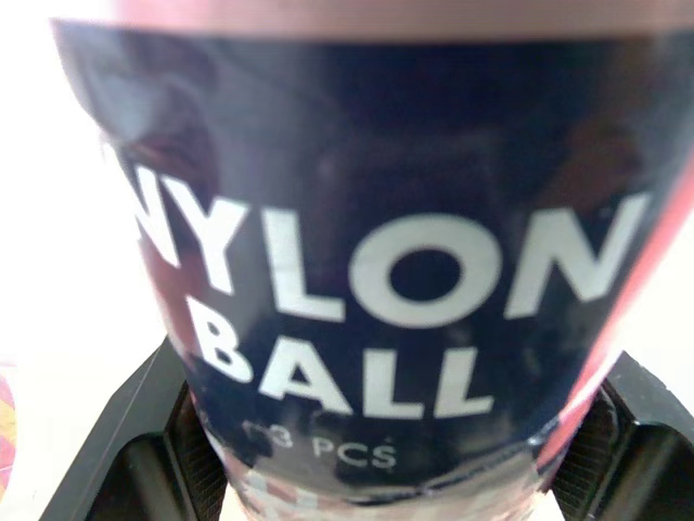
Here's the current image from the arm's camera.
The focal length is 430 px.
The spot at pixel (143, 49) is at a depth of 36mm.
The spot at pixel (97, 34) has a depth from the camera of 37mm.
The range from the camera to the spot at pixel (444, 172) is 37mm.
From the viewpoint, the spot at pixel (578, 475) is farther than the spot at pixel (542, 188) by approximately 28mm.
The depth of the spot at pixel (245, 188) is 39mm.
